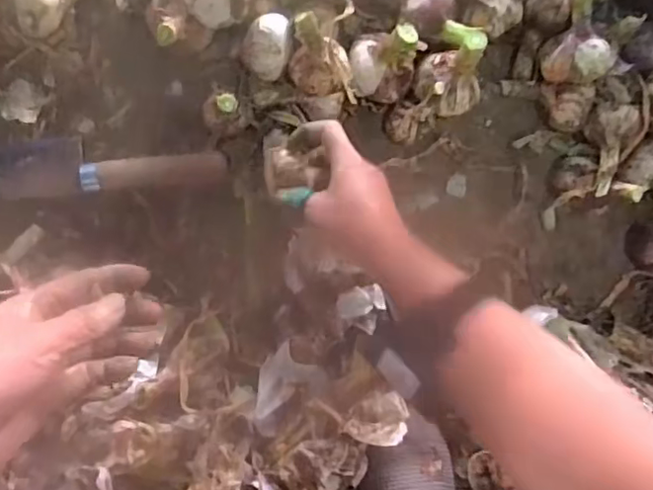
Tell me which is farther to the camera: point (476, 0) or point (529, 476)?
point (476, 0)

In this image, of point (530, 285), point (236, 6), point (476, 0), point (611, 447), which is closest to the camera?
point (611, 447)

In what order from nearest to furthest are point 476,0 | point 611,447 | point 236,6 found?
point 611,447 < point 236,6 < point 476,0

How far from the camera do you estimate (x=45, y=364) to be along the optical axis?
28.1cm

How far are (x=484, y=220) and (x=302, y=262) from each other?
182 millimetres

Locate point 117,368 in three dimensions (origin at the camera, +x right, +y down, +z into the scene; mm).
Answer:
(-128, 76, 346)

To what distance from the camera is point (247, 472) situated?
487 mm

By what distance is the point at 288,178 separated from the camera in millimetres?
457

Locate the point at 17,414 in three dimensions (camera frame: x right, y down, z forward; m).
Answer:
(-0.158, 0.087, 0.287)

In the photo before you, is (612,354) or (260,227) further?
(612,354)

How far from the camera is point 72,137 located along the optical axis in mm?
482

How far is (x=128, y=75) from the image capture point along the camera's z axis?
48.9cm

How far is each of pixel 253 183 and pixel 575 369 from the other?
308 millimetres

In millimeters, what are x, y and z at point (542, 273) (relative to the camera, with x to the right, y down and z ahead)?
(212, 27, 578)

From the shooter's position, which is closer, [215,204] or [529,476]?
[529,476]

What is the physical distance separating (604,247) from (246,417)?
1.305 ft

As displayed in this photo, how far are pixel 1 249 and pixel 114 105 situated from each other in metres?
0.16

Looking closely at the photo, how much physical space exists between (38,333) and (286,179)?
23.1 cm

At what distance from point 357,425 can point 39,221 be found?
321 mm

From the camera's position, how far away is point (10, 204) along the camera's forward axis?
0.47m

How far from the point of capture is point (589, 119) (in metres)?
0.55

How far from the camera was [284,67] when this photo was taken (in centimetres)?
49.1

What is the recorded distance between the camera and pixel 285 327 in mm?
517
